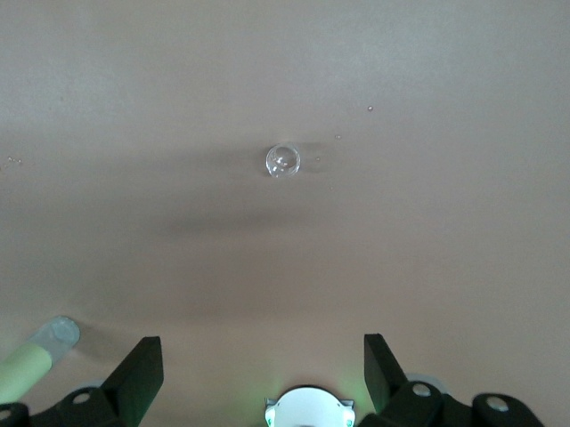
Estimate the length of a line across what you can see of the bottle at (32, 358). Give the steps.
Physical size ≈ 6.8 cm
Edges: (21, 345), (46, 373)
Size in pixels = √((46 - 21)² + (373 - 345)²) = 38 px
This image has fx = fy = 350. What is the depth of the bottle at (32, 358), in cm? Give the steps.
Distance from the camera = focal length × physical size / size in pixels = 350 × 6.8 / 38 = 62.6 cm
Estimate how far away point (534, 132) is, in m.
0.526
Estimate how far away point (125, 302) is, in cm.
69.2
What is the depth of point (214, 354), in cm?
71.6
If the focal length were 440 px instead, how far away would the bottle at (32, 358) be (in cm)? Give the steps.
Distance from the camera = focal length × physical size / size in pixels = 440 × 6.8 / 38 = 78.7 cm
